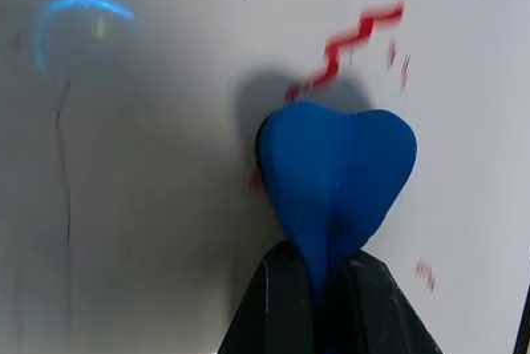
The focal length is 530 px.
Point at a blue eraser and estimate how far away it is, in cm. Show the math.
Position in the image: (336, 165)
Edges: (257, 148), (379, 223)
Size in pixels = √((379 − 257)² + (223 − 148)²) = 143 px
Actual size ≈ 3.3 cm
Depth = focal length × actual size / size in pixels = 530 × 3.3 / 143 = 12.2 cm
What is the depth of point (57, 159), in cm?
10.2
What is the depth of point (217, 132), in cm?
12.1
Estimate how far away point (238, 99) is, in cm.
12.1
